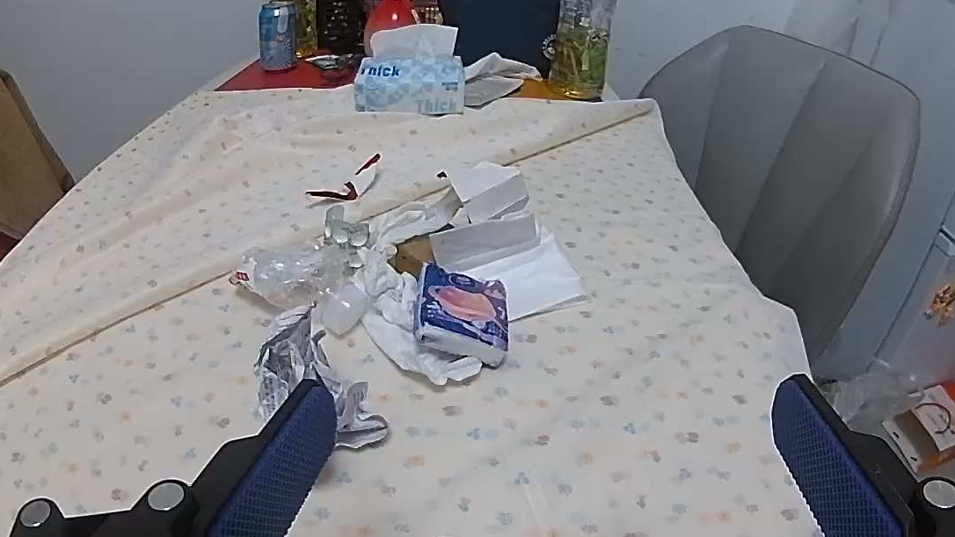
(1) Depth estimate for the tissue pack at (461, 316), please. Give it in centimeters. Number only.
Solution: 31.0
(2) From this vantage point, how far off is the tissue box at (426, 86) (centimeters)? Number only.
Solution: 62.5
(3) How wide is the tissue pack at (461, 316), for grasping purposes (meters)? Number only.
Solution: 0.056
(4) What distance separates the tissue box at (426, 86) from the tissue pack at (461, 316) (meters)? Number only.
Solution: 0.399
